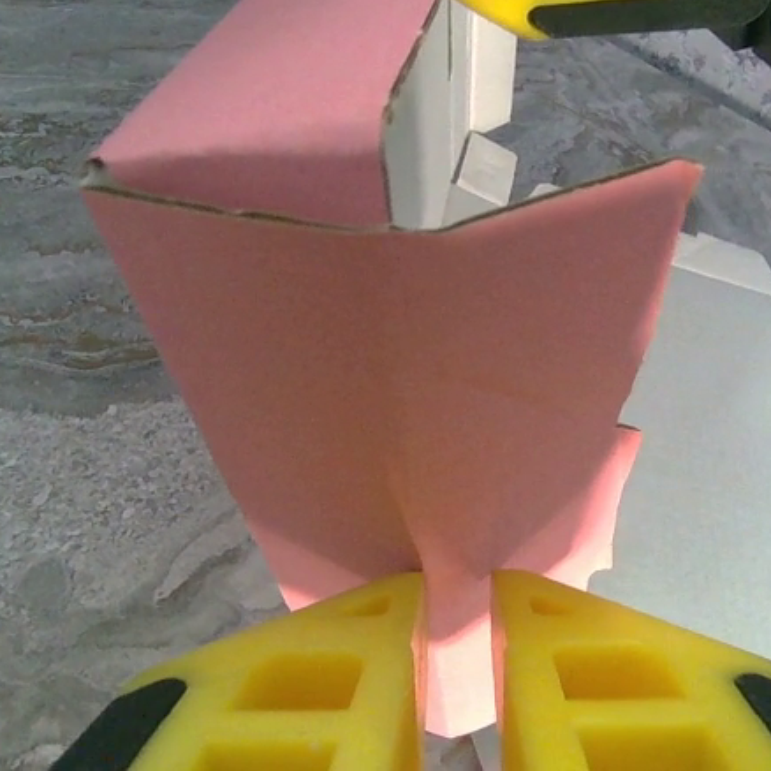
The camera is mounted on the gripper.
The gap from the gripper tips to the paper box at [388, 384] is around 4 cm.
